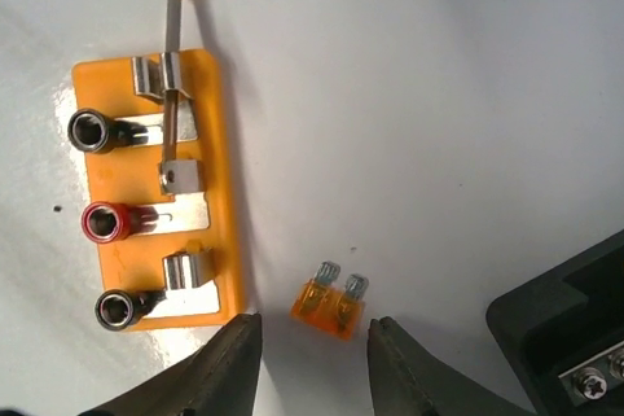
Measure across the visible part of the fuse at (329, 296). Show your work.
Actual size: about 1.9 cm
Edge pixels: (304, 285), (361, 312)
Size in pixels = sqrt((361 - 304)^2 + (312 - 285)^2) = 63 px
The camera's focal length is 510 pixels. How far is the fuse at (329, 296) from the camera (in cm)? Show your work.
Distance from the camera = focal length * actual size / size in pixels = 510 * 1.9 / 63 = 15.4 cm
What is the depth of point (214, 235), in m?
0.144
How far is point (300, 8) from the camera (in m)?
0.142
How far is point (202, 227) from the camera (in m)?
0.143
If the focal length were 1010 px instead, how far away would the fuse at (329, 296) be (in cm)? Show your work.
Distance from the camera = focal length * actual size / size in pixels = 1010 * 1.9 / 63 = 30.5 cm
